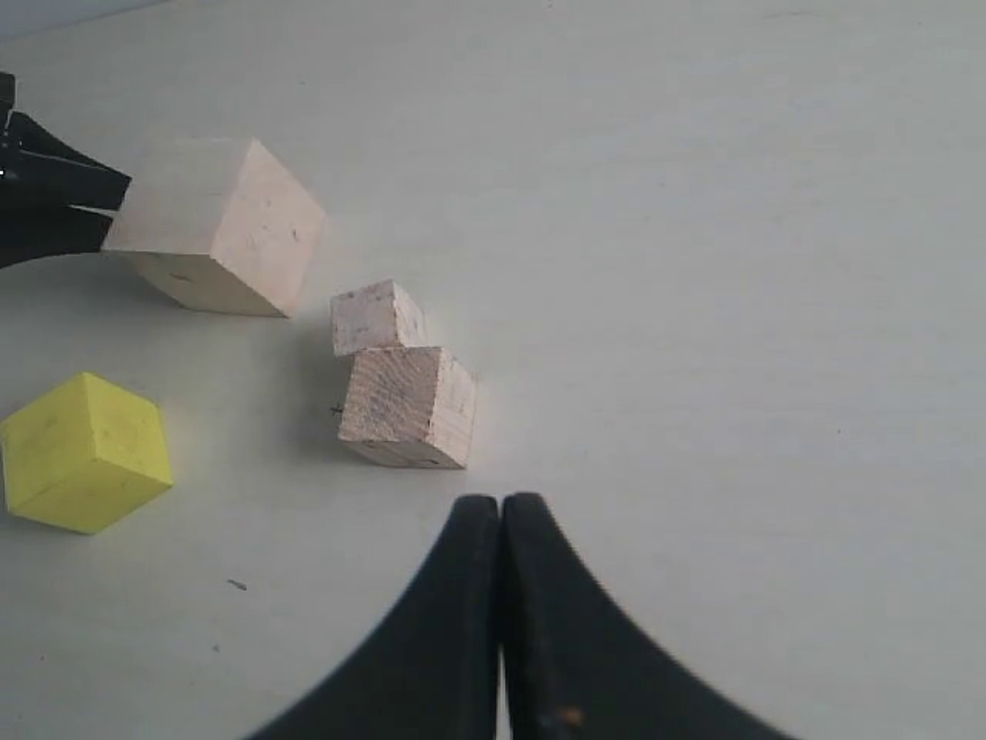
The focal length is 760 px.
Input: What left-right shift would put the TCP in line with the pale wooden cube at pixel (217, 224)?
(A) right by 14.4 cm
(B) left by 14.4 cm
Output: B
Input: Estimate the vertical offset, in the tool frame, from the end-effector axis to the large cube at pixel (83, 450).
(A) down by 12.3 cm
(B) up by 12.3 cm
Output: A
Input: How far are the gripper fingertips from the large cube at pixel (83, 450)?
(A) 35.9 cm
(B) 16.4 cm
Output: A
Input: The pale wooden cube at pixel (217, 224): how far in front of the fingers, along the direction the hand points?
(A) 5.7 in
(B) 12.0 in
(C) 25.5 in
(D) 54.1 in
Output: B
